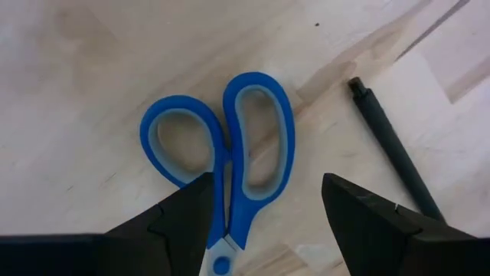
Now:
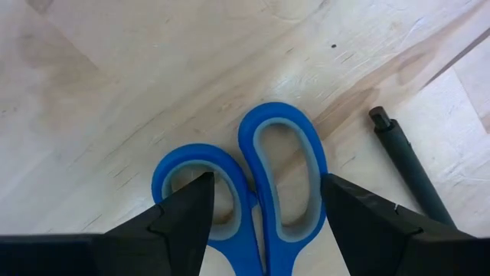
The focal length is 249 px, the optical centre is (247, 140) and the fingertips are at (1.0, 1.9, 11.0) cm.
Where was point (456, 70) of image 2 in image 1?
[421, 48]
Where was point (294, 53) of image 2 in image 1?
[283, 30]
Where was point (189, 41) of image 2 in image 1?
[195, 18]
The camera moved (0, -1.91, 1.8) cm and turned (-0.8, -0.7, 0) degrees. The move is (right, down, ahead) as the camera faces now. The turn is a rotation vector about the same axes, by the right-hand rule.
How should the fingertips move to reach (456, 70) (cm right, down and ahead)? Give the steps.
Same point in image 1: (421, 48)
Lens distortion: small
With the camera's turn undone = (421, 48) rotated by (0.8, 0.7, 0) degrees = (427, 43)
Disparity in x = 427 - 456 = -29 px
Pixels from centre = 427 - 247 = 180 px
Depth = (focal length · move right - pixels from centre · move ahead) / disparity = (249 · 0 - 180 · 1.8) / (-29) = (0 - 324) / (-29) = -324 / (-29) = 11.2 cm
Right of the camera ≈ 9.6 cm
Down from the camera ≈ -3.2 cm
Offset = (right, down, depth) - fingertips = (9.6, -3.2, 11.2) - (1.0, 1.9, 11.0) = (8.6, -5.1, 0.2) cm
Is that point where the fingertips would close? no
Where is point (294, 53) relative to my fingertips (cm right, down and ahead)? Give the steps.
Same point in image 1: (283, 30)
Lens distortion: small
With the camera's turn undone = (283, 30) rotated by (0.8, 0.7, 0) degrees = (286, 26)
Disparity in y = 26 - 53 = -27 px
Pixels from centre = 26 - 140 = -114 px
Depth = (focal length · move down - pixels from centre · move ahead) / disparity = (249 · (-1.91) - (-114) · 1.8) / (-27) = (-475.59 - (-205.2)) / (-27) = -270.39 / (-27) = 10.0 cm
Right of the camera = (x - centre x) · depth / focal length = (294 - 247) · 10.0 / 249 = 1.9 cm
Down from the camera = (y - centre y) · depth / focal length = (53 - 140) · 10.0 / 249 = -3.5 cm
Offset = (right, down, depth) - fingertips = (1.9, -3.5, 10.0) - (1.0, 1.9, 11.0) = (0.9, -5.4, -1.0) cm
Is that point where the fingertips would close? no
